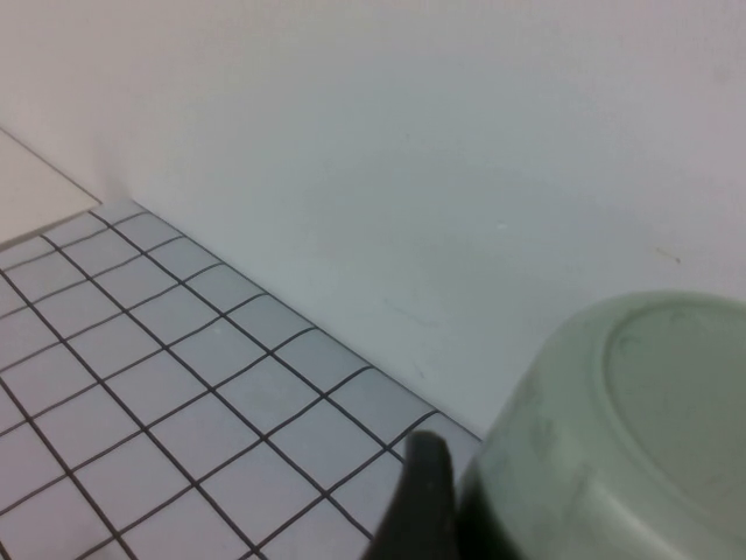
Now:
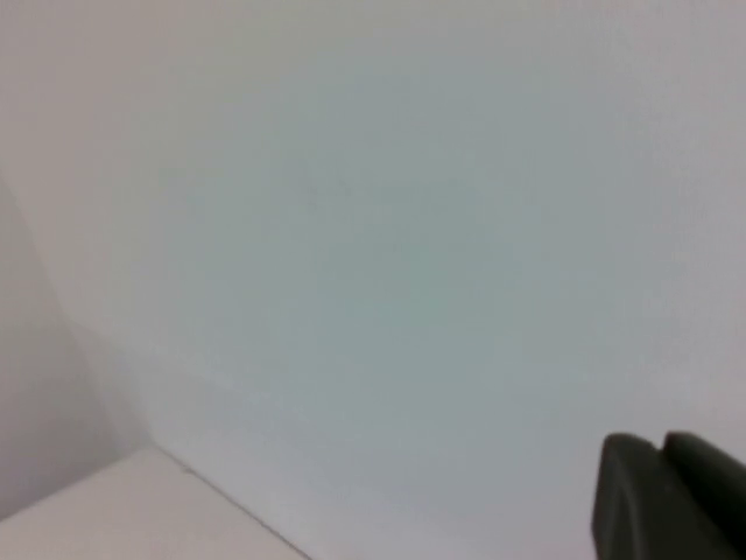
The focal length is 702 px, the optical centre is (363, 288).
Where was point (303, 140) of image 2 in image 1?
out of view
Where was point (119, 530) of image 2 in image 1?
out of view
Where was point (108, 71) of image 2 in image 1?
out of view
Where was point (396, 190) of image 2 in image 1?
out of view
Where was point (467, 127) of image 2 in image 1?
out of view
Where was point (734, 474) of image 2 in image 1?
on the gripper
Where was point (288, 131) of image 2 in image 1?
out of view
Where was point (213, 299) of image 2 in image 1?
out of view
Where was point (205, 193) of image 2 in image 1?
out of view
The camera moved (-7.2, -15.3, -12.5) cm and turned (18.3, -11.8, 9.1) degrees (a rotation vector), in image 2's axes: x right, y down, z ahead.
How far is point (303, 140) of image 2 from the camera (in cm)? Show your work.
Match in image 1: out of view, so can't triangulate
Depth by eye: about 43.0 cm
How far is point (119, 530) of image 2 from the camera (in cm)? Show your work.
Match in image 1: out of view, so can't triangulate
Depth by eye: about 90.1 cm
